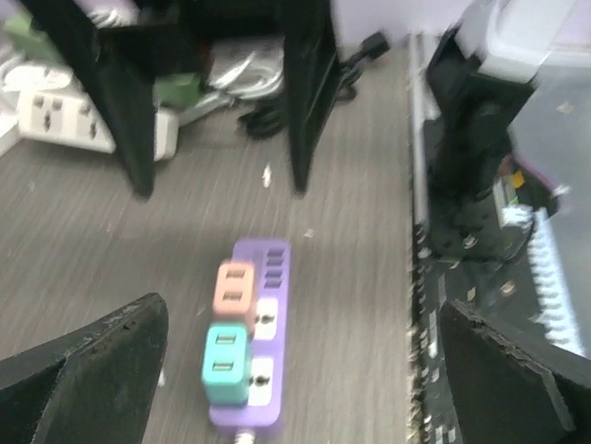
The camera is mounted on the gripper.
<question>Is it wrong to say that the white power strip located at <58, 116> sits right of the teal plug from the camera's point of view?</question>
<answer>yes</answer>
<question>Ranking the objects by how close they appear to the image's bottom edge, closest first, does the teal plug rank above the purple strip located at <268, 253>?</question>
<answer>yes</answer>
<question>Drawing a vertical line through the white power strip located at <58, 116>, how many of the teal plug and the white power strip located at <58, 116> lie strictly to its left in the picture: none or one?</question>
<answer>none</answer>
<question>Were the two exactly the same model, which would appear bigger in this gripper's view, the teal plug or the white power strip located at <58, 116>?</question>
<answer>the teal plug</answer>
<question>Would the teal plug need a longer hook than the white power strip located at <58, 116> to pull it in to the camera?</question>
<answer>no</answer>
